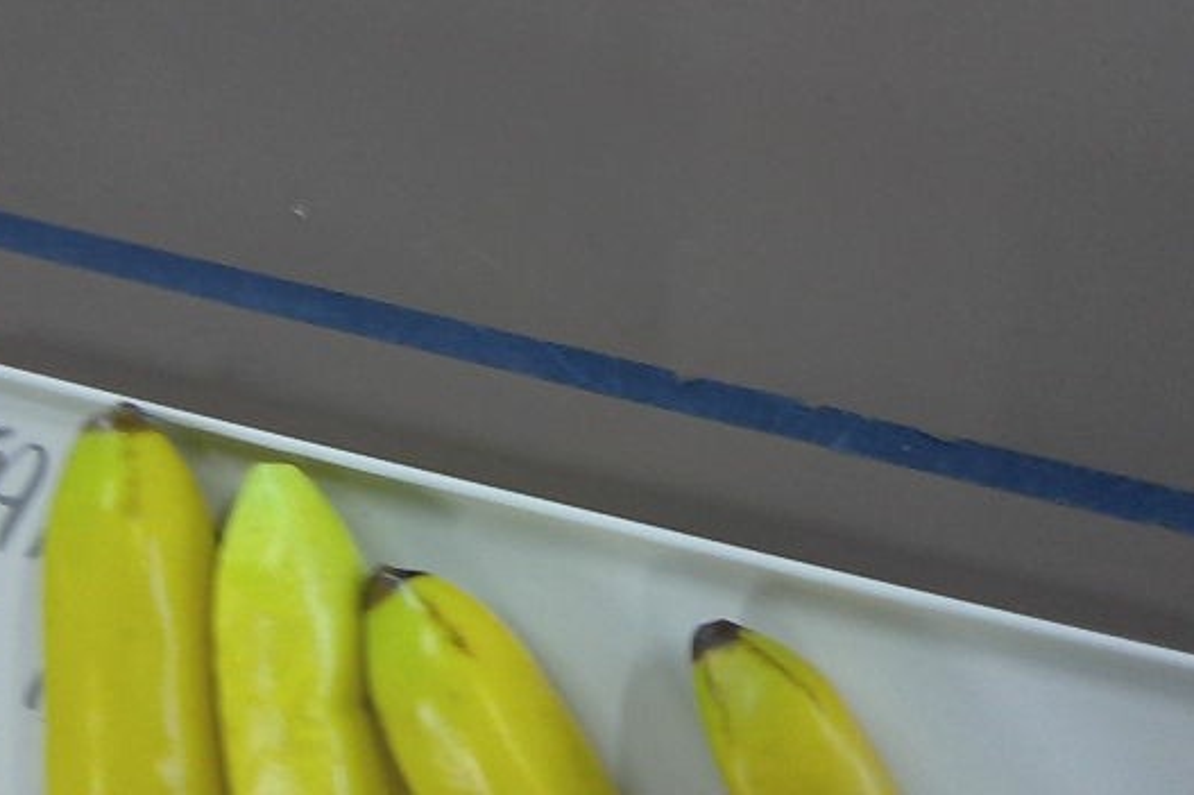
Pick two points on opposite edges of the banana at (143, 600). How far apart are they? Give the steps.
Physical size ≈ 3.7 cm
Opposite edges: (43, 602), (208, 599)
Apparent size = sqrt((208 - 43)^2 + (602 - 599)^2) = 165 px
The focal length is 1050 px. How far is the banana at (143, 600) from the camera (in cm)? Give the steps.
Distance = focal length * physical size / apparent size = 1050 * 3.7 / 165 = 23.5 cm
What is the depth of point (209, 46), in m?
0.29
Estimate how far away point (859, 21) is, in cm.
27.3
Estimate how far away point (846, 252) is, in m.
0.27
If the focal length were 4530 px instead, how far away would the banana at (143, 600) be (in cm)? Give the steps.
Distance = focal length * physical size / apparent size = 4530 * 3.7 / 165 = 101.6 cm
